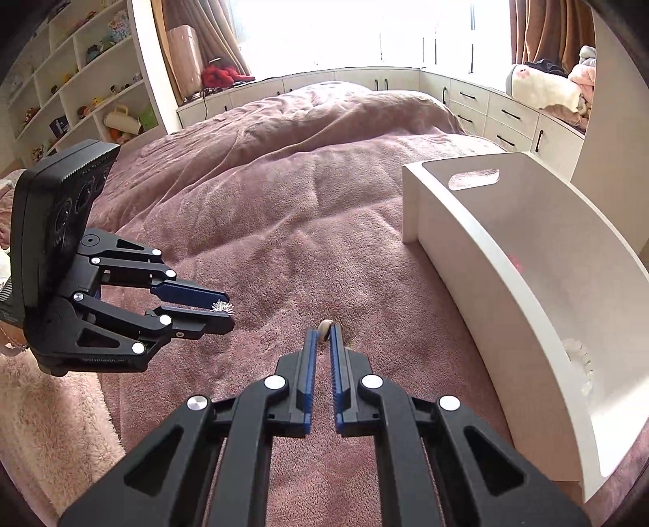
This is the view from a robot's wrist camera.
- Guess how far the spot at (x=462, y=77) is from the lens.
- about 108.7 centimeters
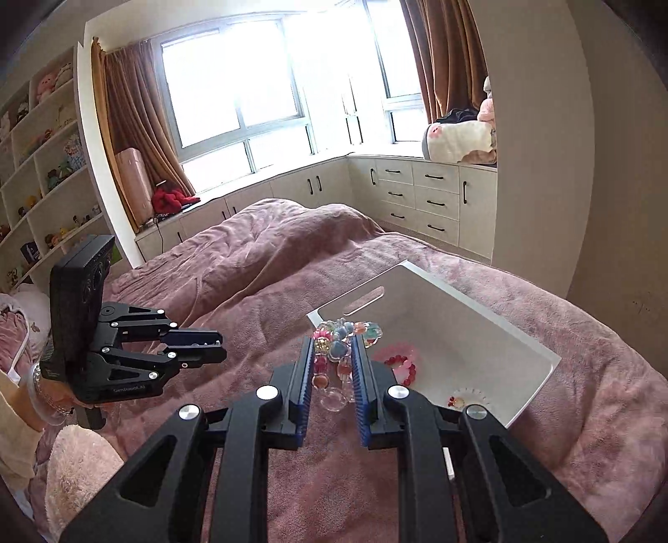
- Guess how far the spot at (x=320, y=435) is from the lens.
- about 29.9 centimeters
